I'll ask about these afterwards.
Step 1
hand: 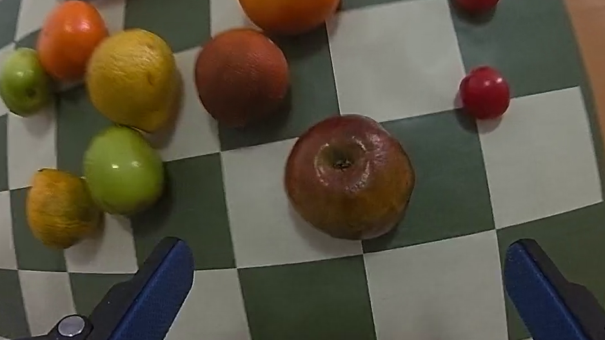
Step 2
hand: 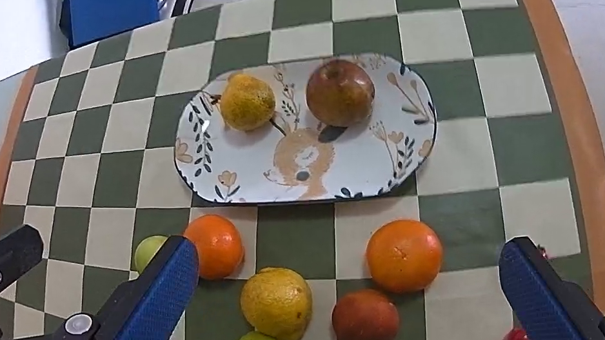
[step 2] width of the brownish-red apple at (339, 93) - 64 mm
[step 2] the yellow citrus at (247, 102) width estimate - 59 mm
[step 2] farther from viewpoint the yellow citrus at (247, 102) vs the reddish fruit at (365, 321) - The yellow citrus
